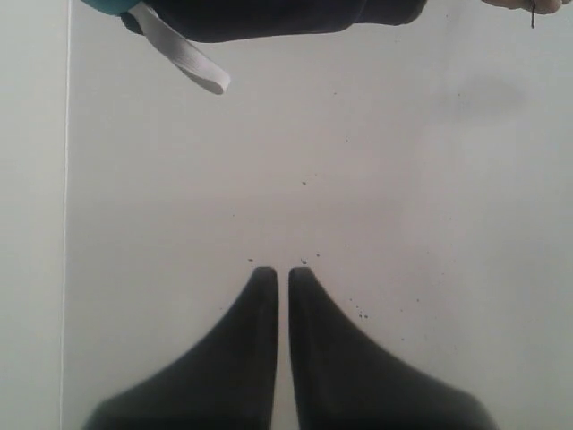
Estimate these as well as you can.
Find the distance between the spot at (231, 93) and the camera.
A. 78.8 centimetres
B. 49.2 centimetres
A
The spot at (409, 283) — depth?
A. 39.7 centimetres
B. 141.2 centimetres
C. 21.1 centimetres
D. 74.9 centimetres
D
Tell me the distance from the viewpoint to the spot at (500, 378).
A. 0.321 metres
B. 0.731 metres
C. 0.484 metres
B
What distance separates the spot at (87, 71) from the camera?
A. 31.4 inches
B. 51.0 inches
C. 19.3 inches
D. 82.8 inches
A
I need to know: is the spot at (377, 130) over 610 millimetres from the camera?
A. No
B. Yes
B
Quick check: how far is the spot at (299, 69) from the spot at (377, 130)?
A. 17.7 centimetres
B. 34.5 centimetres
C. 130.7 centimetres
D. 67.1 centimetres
A
